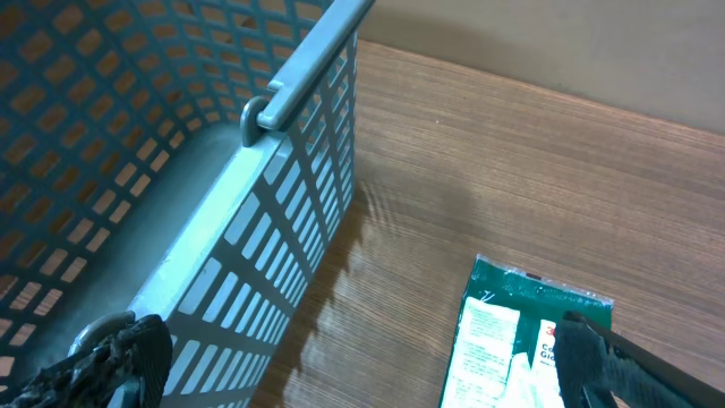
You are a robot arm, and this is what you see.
Would the gripper still be short of the green packet at pixel [514, 305] after advancing 300 mm in the direction it points?
Answer:
Nope.
How far laterally do the gripper fingers have to travel to be aligned with the basket at pixel [177, 107], in millimeters?
Answer:
Left by 215 mm.
What advance is still needed to bring the fingertips level with the basket at pixel [177, 107], in millimeters?
Answer:
358 mm.
what sideways move puts the gripper in line with the green packet at pixel [514, 305], in millimeters?
Answer:
Right by 150 mm.
